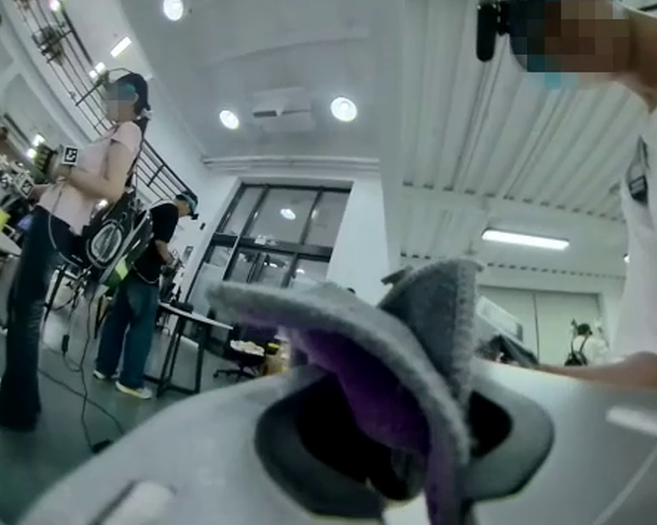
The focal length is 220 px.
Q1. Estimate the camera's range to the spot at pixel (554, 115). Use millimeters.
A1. 995

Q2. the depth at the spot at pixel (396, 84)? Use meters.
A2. 1.235

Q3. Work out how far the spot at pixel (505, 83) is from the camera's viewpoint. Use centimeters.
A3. 101.2

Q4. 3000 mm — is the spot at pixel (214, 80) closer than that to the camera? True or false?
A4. false

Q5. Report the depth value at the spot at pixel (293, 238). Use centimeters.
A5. 541.4

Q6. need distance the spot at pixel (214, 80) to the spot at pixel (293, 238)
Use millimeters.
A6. 4500

